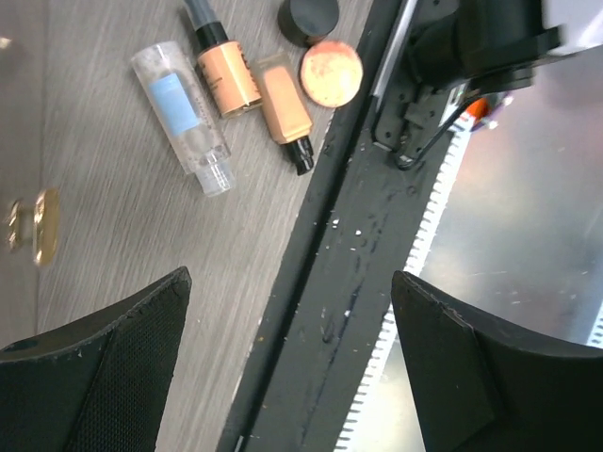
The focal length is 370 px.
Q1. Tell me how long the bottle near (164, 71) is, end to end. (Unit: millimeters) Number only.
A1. 117

